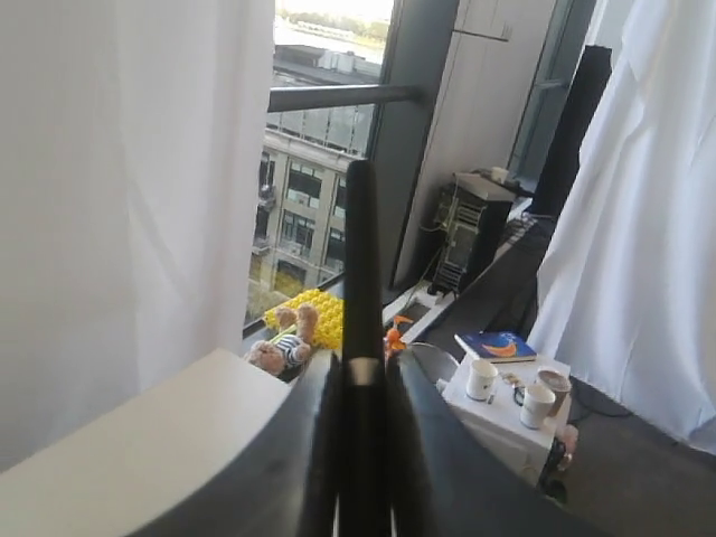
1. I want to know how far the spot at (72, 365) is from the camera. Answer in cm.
53.2 cm
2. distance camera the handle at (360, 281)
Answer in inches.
4.8 in
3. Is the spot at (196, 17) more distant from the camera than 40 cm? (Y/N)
Y
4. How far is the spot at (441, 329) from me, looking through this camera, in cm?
204.8 cm
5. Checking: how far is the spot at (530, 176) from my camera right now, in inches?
144.4 in
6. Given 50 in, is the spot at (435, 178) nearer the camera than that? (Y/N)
N
